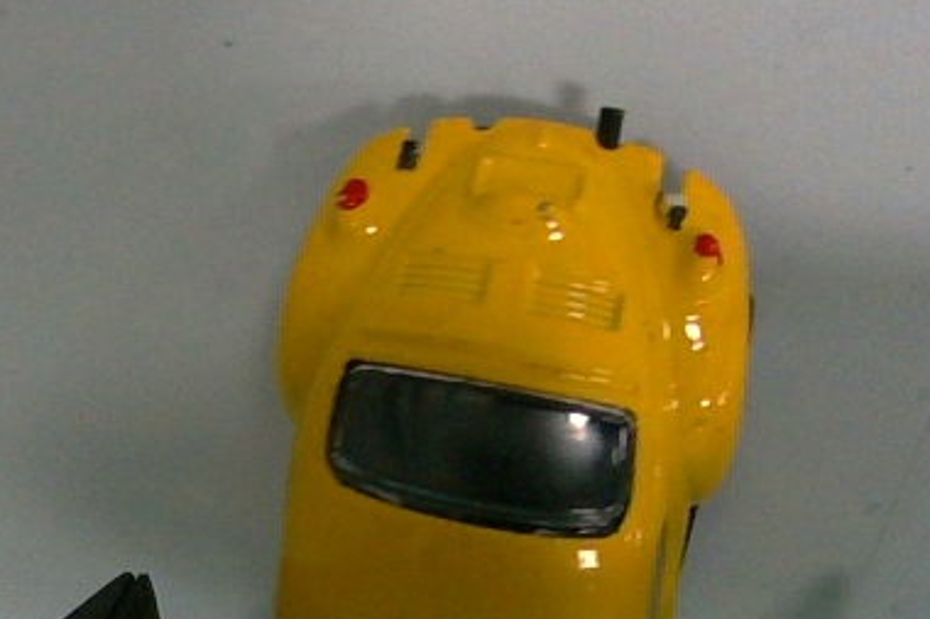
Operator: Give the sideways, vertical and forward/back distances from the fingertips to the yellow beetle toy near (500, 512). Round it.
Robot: Left: 0 centimetres, then up: 2 centimetres, then back: 2 centimetres.
